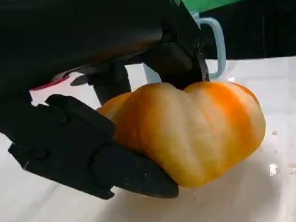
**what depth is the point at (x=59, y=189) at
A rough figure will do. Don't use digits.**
twenty-one centimetres

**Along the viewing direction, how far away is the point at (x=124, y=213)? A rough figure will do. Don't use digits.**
seventeen centimetres

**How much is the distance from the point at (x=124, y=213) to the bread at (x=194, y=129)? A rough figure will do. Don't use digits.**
nine centimetres

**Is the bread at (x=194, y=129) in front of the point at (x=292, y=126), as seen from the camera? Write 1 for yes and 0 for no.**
1

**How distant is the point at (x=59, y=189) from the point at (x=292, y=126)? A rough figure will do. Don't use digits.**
twenty-one centimetres

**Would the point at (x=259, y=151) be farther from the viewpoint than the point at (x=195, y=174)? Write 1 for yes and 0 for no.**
1

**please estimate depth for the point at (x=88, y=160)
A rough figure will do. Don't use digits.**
nine centimetres

